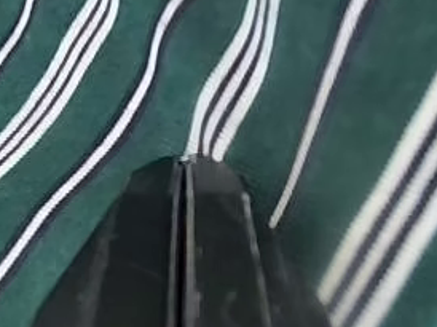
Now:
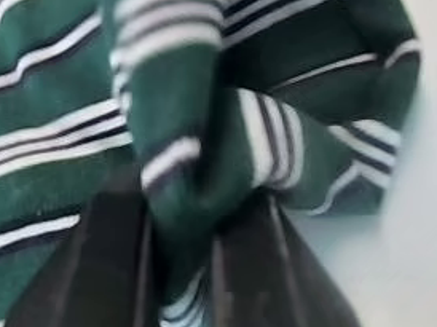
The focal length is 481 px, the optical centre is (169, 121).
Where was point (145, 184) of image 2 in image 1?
moved
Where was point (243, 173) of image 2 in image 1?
moved
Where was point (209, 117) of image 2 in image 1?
moved
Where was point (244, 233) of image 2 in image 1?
on the gripper
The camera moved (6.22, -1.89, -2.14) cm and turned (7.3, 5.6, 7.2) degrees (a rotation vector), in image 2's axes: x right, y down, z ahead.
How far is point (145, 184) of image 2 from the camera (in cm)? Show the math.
Match in image 1: it moved, so can't triangulate
Depth ≈ 7.2 cm
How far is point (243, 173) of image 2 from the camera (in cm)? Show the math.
Match in image 1: it moved, so can't triangulate
Depth ≈ 7.0 cm
